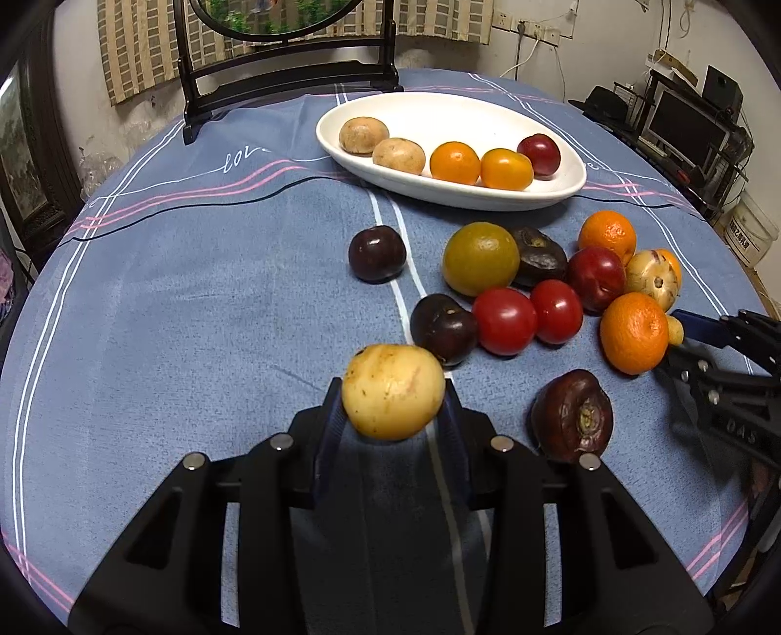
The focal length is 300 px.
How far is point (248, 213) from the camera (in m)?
0.20
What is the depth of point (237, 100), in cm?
36.2
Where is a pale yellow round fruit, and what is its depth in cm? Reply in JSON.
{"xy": [391, 381], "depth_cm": 9.7}
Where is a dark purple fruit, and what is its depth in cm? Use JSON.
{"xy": [571, 415], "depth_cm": 10.0}
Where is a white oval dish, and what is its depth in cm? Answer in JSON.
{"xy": [440, 113], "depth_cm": 30.7}
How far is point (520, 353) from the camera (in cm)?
13.9
